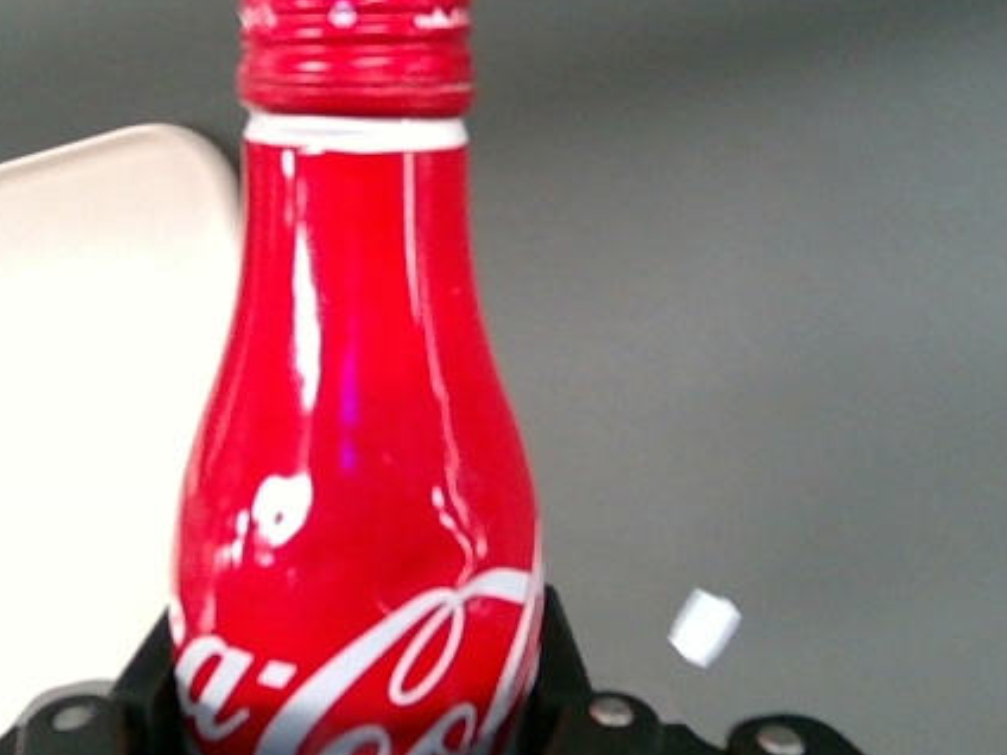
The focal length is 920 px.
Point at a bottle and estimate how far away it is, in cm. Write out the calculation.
Pixel: (357, 606)
Edge pixels: (205, 413), (509, 413)
Size in the image = 509 - 205 = 304 px
Actual size: about 3.6 cm
Distance = focal length * actual size / size in the image = 920 * 3.6 / 304 = 10.9 cm
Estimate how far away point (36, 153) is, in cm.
41.2
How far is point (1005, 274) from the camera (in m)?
0.379
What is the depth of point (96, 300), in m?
0.416
